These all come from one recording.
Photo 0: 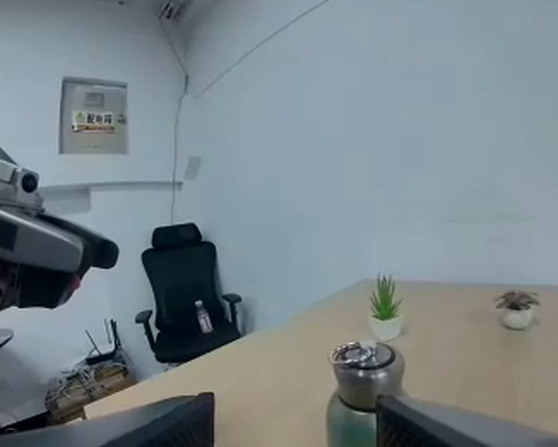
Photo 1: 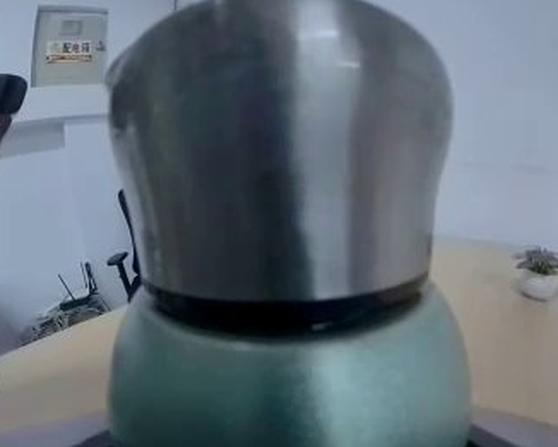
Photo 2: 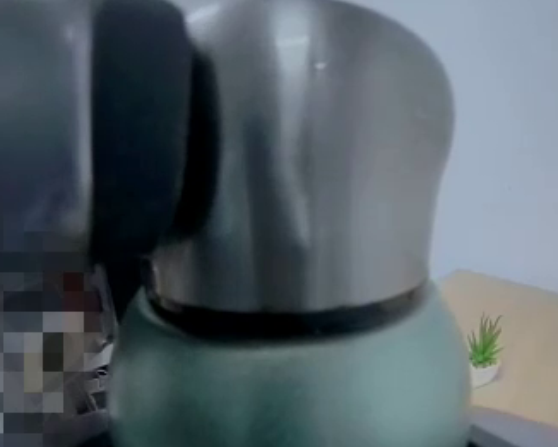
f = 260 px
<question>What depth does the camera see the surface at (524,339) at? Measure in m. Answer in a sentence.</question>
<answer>The distance from the camera to the surface at (524,339) is 0.386 m.</answer>
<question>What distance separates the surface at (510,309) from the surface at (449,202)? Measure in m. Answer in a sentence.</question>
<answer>A string stretched from the surface at (510,309) to the surface at (449,202) would measure 0.483 m.</answer>
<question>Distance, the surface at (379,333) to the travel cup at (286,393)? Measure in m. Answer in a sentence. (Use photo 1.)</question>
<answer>The segment joining the surface at (379,333) and the travel cup at (286,393) has a length of 0.028 m.</answer>
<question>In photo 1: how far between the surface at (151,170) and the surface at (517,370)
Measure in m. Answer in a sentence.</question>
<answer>The distance separating the surface at (151,170) and the surface at (517,370) is roughly 0.329 m.</answer>
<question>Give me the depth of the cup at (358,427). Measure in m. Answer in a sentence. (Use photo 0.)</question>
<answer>Relative to the camera, the cup at (358,427) sits at a depth of 0.146 m.</answer>
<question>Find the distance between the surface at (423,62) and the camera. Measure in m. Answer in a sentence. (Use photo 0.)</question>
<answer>Along the camera's viewing axis, the surface at (423,62) is 0.904 m out.</answer>
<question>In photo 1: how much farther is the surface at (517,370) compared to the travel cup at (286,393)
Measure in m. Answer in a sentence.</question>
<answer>The extra depth of the surface at (517,370) over the travel cup at (286,393) is 0.121 m.</answer>
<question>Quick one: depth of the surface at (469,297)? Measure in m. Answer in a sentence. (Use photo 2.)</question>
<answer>As far as I can tell, the surface at (469,297) is 0.626 m from the camera.</answer>
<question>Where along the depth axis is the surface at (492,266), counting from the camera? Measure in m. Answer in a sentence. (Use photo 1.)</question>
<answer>From where the picture was taken, the surface at (492,266) is about 0.462 m away.</answer>
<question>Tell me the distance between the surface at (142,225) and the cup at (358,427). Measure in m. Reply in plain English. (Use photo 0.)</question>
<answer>Straight-line distance, the surface at (142,225) to the cup at (358,427): 2.014 m.</answer>
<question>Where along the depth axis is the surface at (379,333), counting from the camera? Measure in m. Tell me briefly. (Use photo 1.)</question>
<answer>The camera depth at the surface at (379,333) is 0.059 m.</answer>
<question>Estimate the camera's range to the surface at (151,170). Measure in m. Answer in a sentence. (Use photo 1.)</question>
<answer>The estimated depth of the surface at (151,170) from the camera is 0.067 m.</answer>
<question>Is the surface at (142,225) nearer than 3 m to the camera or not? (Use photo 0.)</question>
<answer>yes</answer>
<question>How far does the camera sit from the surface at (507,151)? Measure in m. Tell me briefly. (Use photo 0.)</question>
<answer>The camera depth at the surface at (507,151) is 0.724 m.</answer>
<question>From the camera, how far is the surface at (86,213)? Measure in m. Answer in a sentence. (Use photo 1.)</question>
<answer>Relative to the camera, the surface at (86,213) sits at a depth of 1.532 m.</answer>
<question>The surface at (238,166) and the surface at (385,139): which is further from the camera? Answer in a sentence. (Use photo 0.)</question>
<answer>Of the surface at (238,166) and the surface at (385,139), the more remote from the camera is the surface at (238,166).</answer>
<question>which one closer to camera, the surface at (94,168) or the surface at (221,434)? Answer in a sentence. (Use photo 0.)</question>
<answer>In the depth comparison of the surface at (94,168) and the surface at (221,434), the closer one is the surface at (221,434).</answer>
